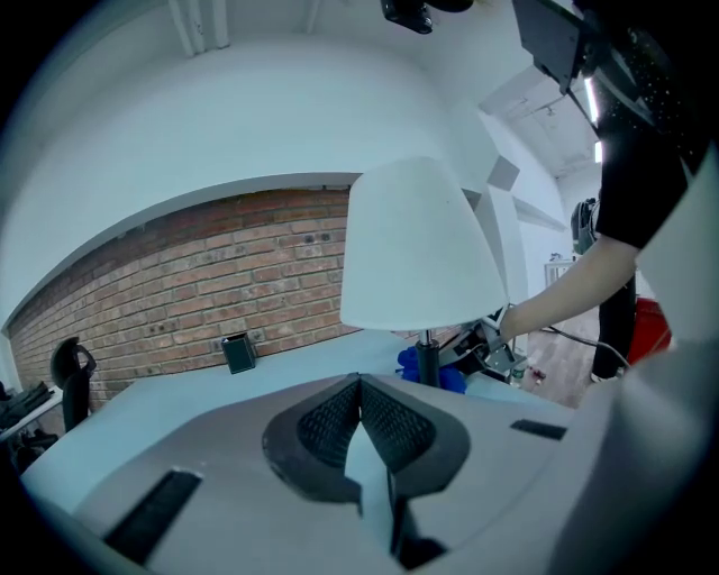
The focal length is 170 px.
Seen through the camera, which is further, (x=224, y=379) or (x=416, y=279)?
(x=224, y=379)

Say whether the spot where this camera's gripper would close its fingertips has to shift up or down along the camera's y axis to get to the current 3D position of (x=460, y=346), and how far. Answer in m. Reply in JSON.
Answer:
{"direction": "down", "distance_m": 0.048}

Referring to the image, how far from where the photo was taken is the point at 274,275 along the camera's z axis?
0.649 m

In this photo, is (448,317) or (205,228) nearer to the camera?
(448,317)

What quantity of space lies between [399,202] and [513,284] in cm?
133.8

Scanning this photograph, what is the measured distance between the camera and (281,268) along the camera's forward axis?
2.160 feet

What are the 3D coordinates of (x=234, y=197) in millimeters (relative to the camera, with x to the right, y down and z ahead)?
(-533, -397, 574)

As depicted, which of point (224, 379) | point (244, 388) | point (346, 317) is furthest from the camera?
point (224, 379)

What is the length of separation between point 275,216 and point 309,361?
59.7 centimetres

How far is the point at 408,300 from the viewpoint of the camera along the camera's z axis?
0.140 meters

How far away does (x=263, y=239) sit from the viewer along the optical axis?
63.0cm

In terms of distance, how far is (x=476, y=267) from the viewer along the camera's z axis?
0.436ft

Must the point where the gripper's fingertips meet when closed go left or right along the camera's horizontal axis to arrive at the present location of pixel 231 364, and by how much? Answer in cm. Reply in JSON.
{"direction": "left", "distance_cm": 45.1}

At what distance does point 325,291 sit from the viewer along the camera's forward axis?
721 millimetres

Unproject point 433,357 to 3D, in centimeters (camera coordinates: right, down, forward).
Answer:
(10.9, 10.0, 22.9)

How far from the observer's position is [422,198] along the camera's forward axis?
145 mm

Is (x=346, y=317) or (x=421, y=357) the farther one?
(x=421, y=357)

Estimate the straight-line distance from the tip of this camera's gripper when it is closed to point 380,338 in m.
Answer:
0.556

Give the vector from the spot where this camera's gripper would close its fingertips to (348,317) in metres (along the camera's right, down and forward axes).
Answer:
(-0.019, -0.023, 0.073)

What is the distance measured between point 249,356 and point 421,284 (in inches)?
24.67

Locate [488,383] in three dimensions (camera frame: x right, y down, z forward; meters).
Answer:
(0.261, 0.190, 0.268)

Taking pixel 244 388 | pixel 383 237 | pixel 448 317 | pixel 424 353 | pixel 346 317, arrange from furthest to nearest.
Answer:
pixel 244 388
pixel 424 353
pixel 346 317
pixel 383 237
pixel 448 317

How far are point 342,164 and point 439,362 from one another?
75.5 cm

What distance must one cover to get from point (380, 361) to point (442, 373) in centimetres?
22.3

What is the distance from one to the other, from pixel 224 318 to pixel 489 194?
163.2 centimetres

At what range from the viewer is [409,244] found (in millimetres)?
145

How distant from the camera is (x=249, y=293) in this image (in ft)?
2.015
